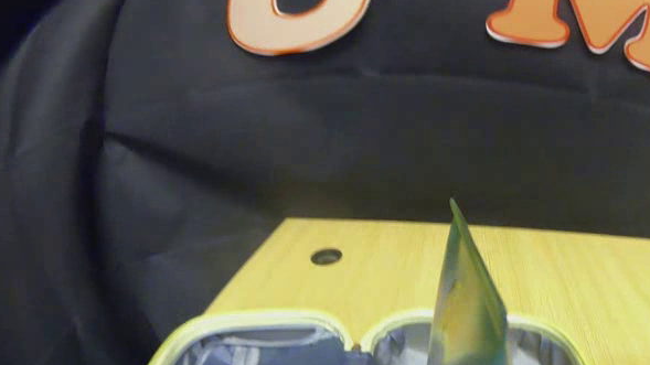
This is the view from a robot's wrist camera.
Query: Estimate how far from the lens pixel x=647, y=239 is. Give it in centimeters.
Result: 48.8
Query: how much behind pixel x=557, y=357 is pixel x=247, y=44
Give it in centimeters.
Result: 38.1
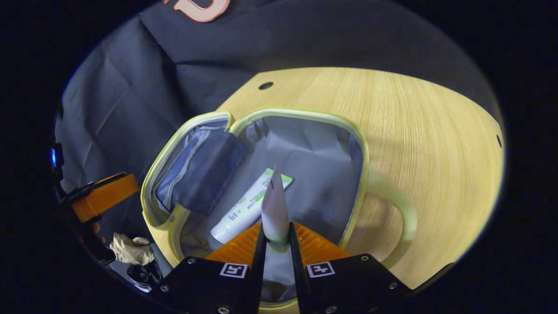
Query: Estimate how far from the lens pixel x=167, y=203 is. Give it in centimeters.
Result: 25.8
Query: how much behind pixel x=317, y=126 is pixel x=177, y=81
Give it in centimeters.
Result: 40.5
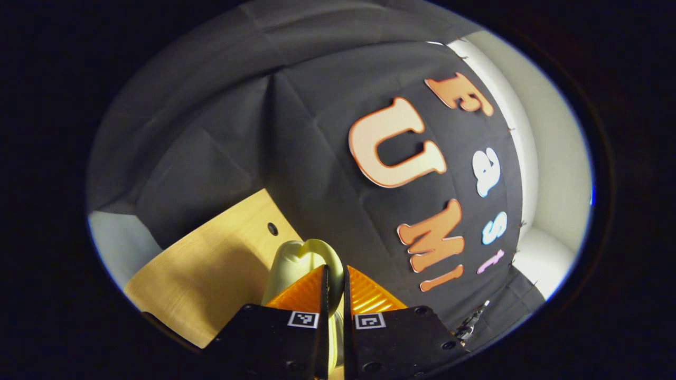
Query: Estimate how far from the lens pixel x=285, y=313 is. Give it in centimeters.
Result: 5.8
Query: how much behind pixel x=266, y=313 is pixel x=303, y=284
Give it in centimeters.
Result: 4.4
